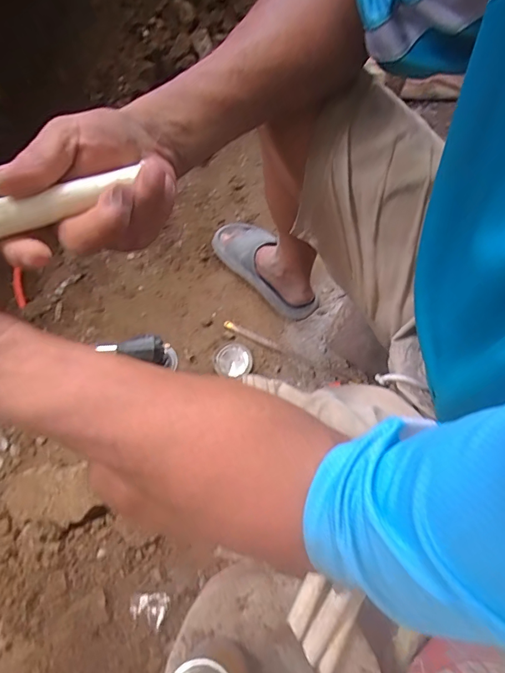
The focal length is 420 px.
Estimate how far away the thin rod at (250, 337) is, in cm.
84.7
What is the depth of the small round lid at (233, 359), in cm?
82.4
